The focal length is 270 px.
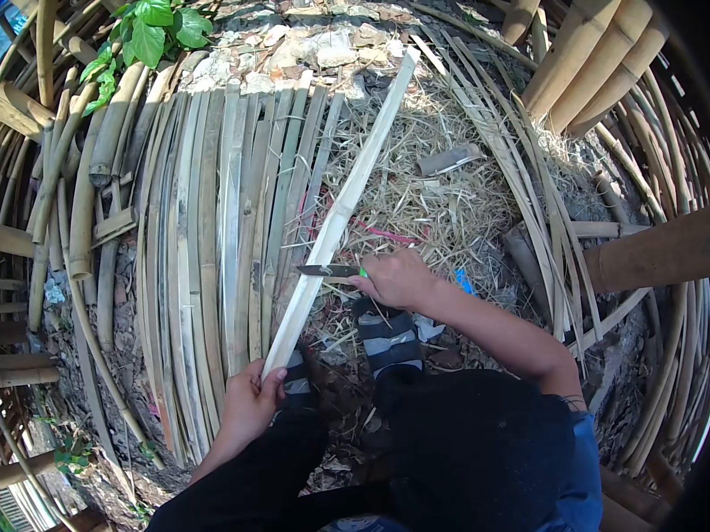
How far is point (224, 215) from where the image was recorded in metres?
0.510

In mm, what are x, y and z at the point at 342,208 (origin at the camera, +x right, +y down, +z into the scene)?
(-16, -80, 378)

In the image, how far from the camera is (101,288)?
1.698 ft

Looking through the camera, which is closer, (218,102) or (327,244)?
(327,244)

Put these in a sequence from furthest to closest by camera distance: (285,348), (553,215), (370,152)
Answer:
(553,215)
(370,152)
(285,348)

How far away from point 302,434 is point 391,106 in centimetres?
66.4

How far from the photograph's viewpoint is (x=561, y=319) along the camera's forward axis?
0.399m

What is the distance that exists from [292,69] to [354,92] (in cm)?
22.2

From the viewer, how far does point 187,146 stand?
1.724 feet

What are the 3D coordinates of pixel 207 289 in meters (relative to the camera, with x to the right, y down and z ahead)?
(-0.300, 0.048, 0.499)

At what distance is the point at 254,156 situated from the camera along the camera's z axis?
553 millimetres

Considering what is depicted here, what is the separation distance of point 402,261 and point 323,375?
31.6 cm

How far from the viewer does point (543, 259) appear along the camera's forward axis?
17.48 inches

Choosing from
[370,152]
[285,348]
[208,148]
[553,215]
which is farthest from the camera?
[208,148]

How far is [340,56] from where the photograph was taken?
0.618 meters

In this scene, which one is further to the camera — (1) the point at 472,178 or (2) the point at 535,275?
(1) the point at 472,178

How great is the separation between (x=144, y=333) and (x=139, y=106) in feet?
2.365

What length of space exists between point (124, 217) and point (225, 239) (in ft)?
0.980

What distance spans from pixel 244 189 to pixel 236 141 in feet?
0.377

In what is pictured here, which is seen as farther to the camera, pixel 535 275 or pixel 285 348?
pixel 535 275

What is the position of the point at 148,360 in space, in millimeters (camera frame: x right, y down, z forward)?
(-491, 229, 491)

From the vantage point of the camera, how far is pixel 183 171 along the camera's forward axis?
519 millimetres

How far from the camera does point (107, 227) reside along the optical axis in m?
0.478
